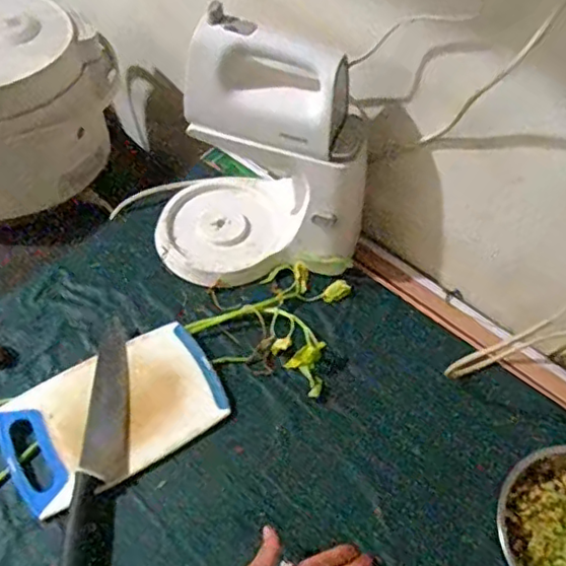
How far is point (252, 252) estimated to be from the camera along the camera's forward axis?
2.752 feet

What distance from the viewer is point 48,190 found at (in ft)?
3.106

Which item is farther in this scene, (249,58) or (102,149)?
(102,149)

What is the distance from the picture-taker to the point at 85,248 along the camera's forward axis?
0.855 meters

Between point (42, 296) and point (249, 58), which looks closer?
point (249, 58)

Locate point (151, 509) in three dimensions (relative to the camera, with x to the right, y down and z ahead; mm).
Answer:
(-142, 245, 669)

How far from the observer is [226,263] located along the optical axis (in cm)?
82.6

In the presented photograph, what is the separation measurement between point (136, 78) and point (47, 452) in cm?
69.0

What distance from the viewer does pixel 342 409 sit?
0.741m

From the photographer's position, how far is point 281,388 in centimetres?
75.3

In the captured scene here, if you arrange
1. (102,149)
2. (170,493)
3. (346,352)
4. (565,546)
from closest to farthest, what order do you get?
(565,546) < (170,493) < (346,352) < (102,149)

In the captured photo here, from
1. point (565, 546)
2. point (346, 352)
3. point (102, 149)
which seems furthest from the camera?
point (102, 149)

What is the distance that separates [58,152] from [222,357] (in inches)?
16.30

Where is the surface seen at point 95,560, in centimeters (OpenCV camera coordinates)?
(-19.0, 28.1, 62.7)

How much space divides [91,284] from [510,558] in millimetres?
590

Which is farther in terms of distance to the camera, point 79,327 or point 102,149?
point 102,149

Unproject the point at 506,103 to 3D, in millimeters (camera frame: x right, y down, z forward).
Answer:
(239, -191, 655)

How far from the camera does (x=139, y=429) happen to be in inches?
27.11

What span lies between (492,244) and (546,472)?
27.7cm

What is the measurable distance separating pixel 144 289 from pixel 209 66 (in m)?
0.300

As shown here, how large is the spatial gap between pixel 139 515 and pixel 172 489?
0.044 metres

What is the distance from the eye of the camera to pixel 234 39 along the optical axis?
658 mm

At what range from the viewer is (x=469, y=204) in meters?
0.764
